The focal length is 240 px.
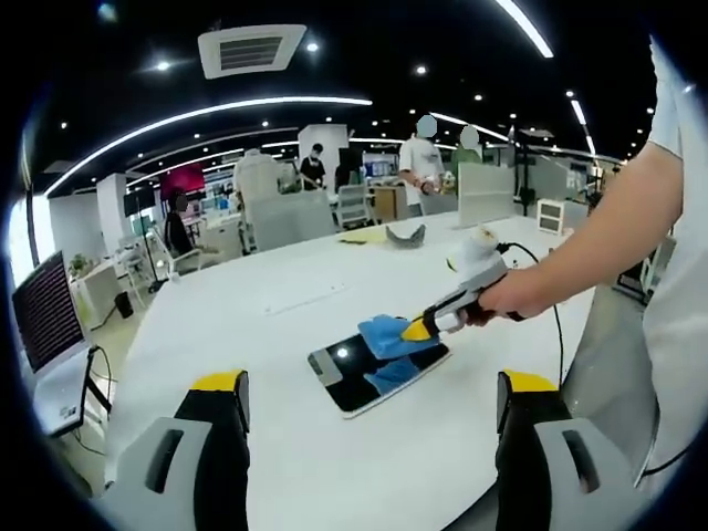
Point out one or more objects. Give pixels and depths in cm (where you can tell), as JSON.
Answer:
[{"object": "mirror", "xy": [376, 372]}, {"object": "black cable", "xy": [559, 332]}, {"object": "blue cloth", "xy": [389, 335], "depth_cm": 35.0}, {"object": "white table", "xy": [277, 321], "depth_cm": 54.0}]

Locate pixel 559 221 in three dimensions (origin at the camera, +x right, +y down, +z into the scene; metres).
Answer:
(1.160, -0.302, 1.056)

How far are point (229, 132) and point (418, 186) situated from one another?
5086 mm

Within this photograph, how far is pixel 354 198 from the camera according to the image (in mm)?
3208

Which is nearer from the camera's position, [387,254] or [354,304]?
[354,304]

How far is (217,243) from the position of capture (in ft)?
7.574

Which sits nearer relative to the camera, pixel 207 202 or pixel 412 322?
pixel 412 322

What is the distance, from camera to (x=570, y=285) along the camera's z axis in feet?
0.671

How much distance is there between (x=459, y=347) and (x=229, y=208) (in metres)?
5.775

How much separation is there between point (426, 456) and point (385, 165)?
20.368ft

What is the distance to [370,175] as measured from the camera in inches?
225.26

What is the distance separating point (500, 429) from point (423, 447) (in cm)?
23.7

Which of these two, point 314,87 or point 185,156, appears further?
point 185,156

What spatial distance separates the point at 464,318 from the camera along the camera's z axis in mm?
294

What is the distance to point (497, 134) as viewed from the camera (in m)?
4.548

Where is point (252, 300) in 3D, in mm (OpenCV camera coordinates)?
(-348, 87, 643)

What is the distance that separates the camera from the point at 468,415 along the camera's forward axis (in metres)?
0.277

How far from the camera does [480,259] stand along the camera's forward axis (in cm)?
27.4
